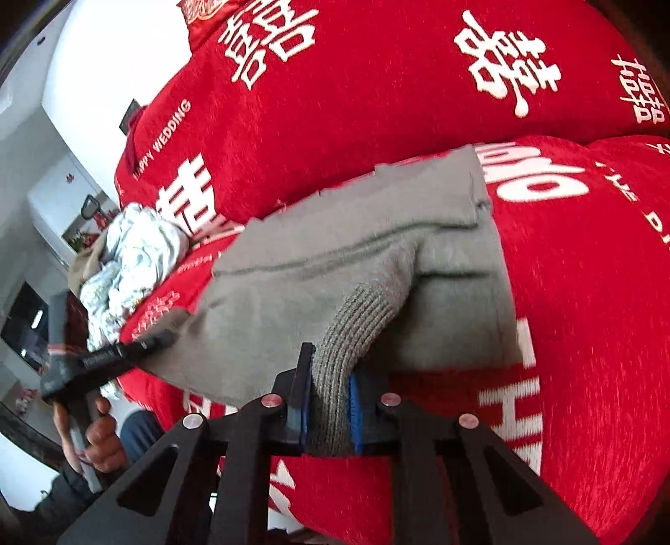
The surface at <475, 350> has a depth from the camera of 0.131 m.
The surface at <262, 240> has a depth from the camera of 0.388 m.
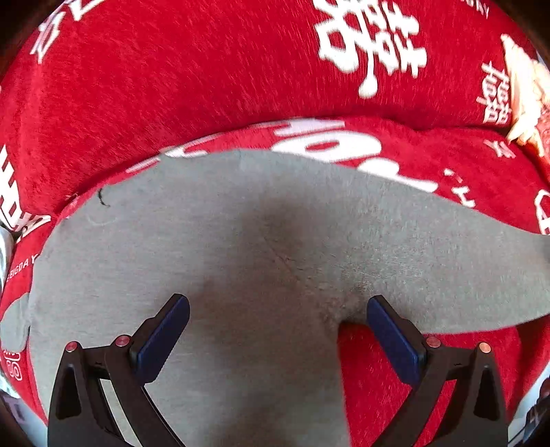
The surface at <347, 168> has a depth from the camera of 0.192 m.
The surface at <375, 309> has a depth from the camera of 0.095 m.
